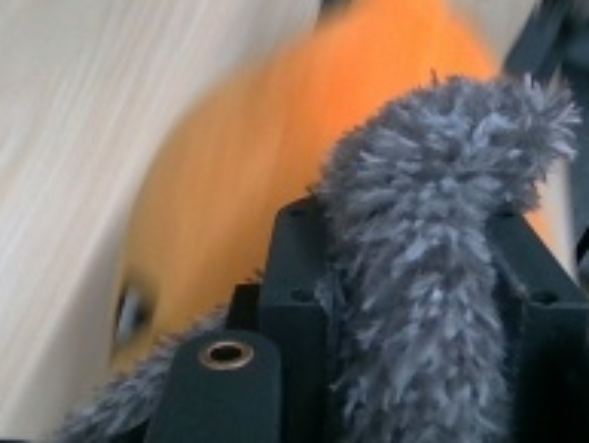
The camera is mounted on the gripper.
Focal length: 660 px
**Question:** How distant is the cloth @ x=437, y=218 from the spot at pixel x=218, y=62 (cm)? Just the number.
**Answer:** 23.0

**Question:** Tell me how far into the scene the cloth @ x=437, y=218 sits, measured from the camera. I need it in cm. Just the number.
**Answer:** 8.5

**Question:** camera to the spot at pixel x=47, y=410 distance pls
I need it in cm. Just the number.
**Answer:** 19.6

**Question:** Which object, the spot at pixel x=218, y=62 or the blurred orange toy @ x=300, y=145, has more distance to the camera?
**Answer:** spot at pixel x=218, y=62

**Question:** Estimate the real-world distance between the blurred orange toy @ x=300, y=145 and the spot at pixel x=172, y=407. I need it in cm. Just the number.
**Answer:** 6.7

